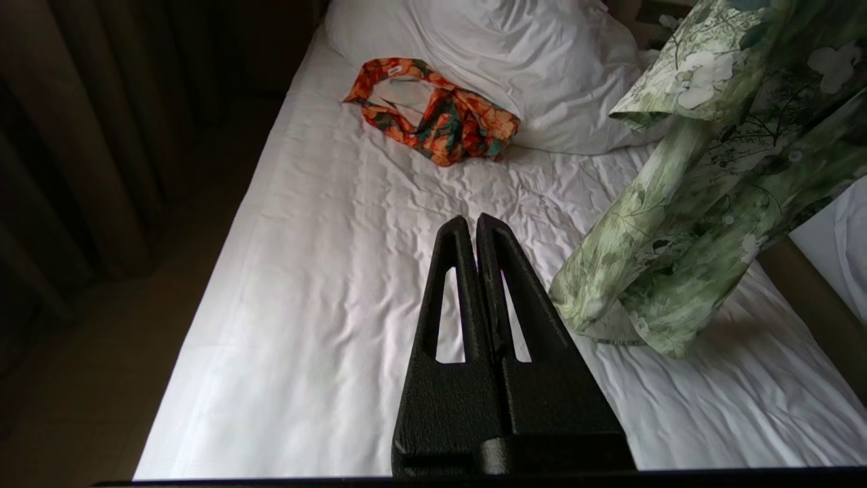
the orange-and-dark-green patterned garment at (435,116) width, estimated ... 0.188 m
